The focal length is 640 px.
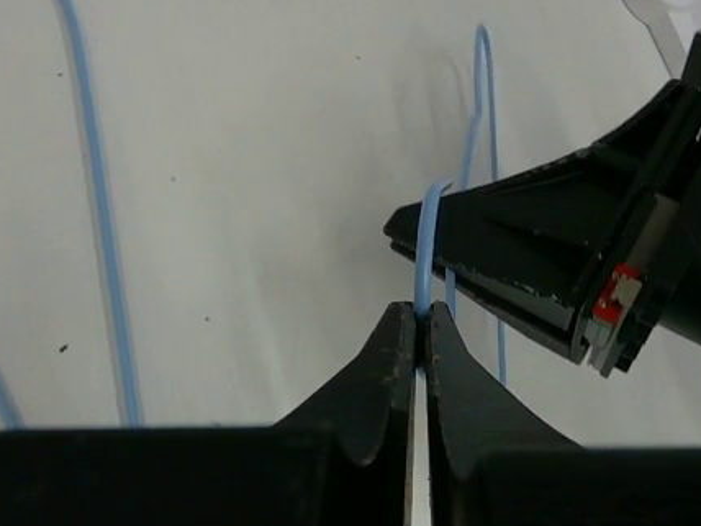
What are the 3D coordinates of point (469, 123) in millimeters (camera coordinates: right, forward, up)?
(72, 378, 84)

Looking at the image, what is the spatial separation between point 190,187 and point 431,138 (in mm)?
140

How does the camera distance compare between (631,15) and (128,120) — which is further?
(631,15)

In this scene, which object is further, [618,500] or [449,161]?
[449,161]

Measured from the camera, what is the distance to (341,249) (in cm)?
32.3

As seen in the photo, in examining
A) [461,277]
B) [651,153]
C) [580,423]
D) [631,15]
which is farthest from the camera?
[631,15]

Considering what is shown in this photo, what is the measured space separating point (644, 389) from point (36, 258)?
0.333 m

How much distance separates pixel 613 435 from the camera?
0.360 m

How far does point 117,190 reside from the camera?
0.289 metres

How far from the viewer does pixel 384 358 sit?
0.108 m

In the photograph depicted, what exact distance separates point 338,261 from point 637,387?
20.4 centimetres

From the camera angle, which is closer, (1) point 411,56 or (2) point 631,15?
(1) point 411,56

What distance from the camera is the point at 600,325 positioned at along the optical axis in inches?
7.79

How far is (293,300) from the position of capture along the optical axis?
0.307m

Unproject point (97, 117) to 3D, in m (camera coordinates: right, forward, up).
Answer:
(-0.112, 0.294, 0.065)

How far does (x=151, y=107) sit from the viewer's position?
0.305 meters

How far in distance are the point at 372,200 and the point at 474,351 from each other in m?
0.097

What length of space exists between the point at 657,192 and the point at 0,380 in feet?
0.814

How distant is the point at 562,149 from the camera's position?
402mm

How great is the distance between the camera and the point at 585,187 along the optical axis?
0.229m

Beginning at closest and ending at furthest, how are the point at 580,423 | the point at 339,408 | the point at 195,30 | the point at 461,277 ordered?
the point at 339,408
the point at 461,277
the point at 195,30
the point at 580,423

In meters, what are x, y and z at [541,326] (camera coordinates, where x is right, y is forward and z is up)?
(0.070, 0.230, -0.023)

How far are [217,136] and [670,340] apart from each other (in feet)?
0.999
